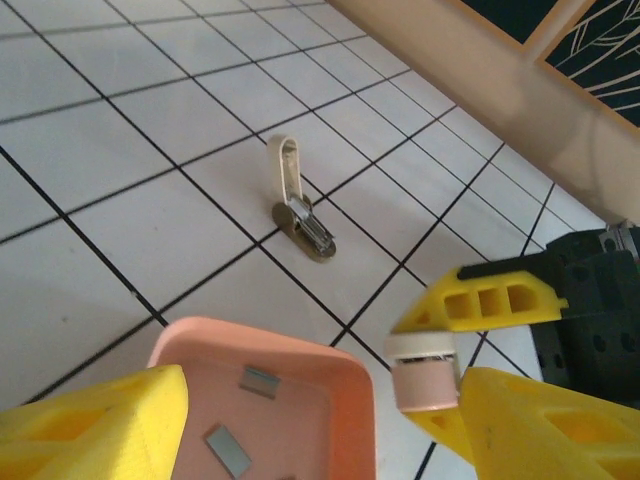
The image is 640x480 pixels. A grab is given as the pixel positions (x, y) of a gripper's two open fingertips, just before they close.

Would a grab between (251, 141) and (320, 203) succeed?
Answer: Yes

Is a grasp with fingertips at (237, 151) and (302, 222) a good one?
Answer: No

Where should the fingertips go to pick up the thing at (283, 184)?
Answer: [[260, 144], [322, 212]]

